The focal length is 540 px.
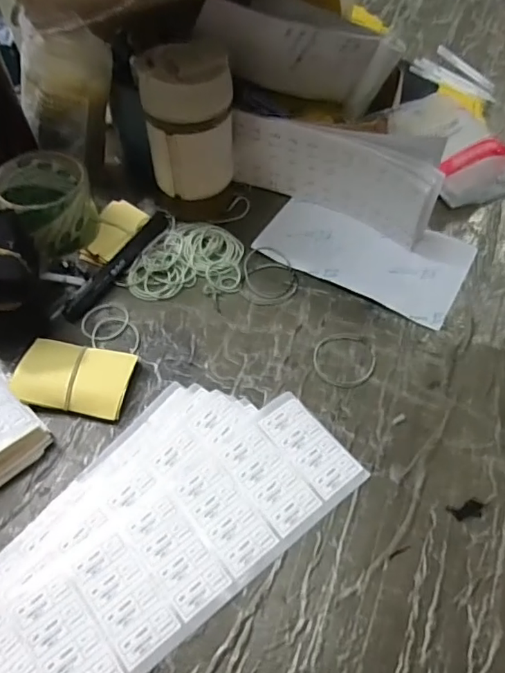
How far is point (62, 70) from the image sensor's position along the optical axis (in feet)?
1.612

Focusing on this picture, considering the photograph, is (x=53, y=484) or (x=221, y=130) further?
(x=221, y=130)

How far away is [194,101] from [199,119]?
0.018 metres

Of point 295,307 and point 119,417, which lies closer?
point 119,417

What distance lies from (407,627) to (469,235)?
14.78 inches

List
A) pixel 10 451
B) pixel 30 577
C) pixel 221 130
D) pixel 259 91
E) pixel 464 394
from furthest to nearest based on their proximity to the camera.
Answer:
pixel 259 91 → pixel 221 130 → pixel 464 394 → pixel 10 451 → pixel 30 577

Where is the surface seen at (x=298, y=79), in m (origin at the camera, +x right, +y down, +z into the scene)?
(0.048, -0.267, 0.562)

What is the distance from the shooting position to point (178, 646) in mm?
349

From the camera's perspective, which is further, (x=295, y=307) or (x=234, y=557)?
(x=295, y=307)

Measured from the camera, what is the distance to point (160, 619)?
0.356 meters

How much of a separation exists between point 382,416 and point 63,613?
10.73 inches

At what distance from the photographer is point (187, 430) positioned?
0.432 meters

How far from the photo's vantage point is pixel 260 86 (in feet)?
1.821

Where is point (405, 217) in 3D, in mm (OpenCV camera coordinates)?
(145, -112, 511)

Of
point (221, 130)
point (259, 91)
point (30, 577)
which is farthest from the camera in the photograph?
point (259, 91)

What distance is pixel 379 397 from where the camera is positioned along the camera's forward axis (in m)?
0.454

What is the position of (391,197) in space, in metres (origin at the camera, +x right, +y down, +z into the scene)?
(0.130, -0.130, 0.502)

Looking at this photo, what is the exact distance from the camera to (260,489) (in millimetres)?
406

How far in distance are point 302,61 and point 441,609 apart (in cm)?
49.6

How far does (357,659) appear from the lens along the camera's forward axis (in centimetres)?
34.5

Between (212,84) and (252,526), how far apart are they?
36.1 cm

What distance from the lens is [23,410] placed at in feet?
1.381

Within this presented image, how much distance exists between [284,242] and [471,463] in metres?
0.272
